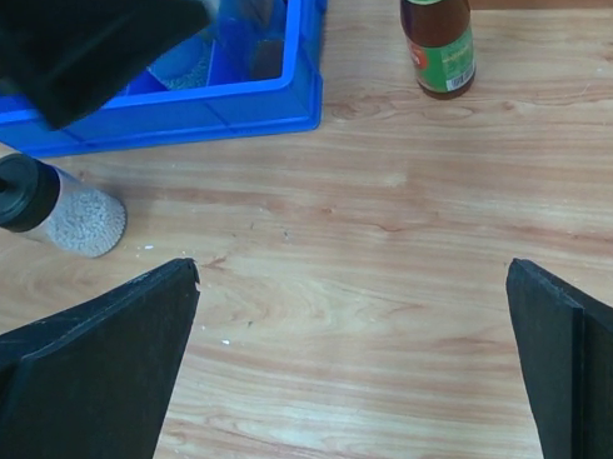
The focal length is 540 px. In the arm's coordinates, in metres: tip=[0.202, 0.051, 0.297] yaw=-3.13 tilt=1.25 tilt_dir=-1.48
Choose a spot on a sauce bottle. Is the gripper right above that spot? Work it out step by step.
Sauce bottle: pixel (433, 1)
Where the gripper would land: (447, 359)
Offset right in the picture ≈ 0.014 m, after correcting for the viewing angle (in raw pixels, the point is left of the landing spot)
Offset up in the picture ≈ 0.225 m
Picture right, in the arm's axes = (cos(yaw), sin(yaw)) = (cos(-3.13), sin(-3.13)) = (-1.000, -0.012)
Picture up, in the arm's axes = (-sin(yaw), cos(yaw)) = (0.012, -1.000)
Move = offset right * picture right + offset up * picture up = 0.014 * (-1.000, -0.012) + 0.225 * (0.012, -1.000) = (-0.011, -0.225) m
Goal = tip + move = (0.202, 0.051) + (-0.011, -0.225) = (0.191, -0.174) m
Length of the move = sqrt((-0.011)^2 + (-0.225)^2) = 0.225 m
Lined up (within 0.02 m)? 0.225 >= 0.02, so no
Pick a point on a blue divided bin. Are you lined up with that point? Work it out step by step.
Blue divided bin: pixel (153, 116)
Where the gripper would land: (447, 359)
Offset right in the picture ≈ -0.252 m
Offset up in the picture ≈ 0.212 m
Picture right, in the arm's axes = (cos(yaw), sin(yaw)) = (cos(-3.13), sin(-3.13)) = (-1.000, -0.012)
Picture up, in the arm's axes = (-sin(yaw), cos(yaw)) = (0.012, -1.000)
Move = offset right * picture right + offset up * picture up = -0.252 * (-1.000, -0.012) + 0.212 * (0.012, -1.000) = (0.255, -0.209) m
Goal = tip + move = (0.202, 0.051) + (0.255, -0.209) = (0.457, -0.158) m
Length of the move = sqrt(0.255^2 + (-0.209)^2) = 0.330 m
Lined up (within 0.02 m)? 0.330 >= 0.02, so no
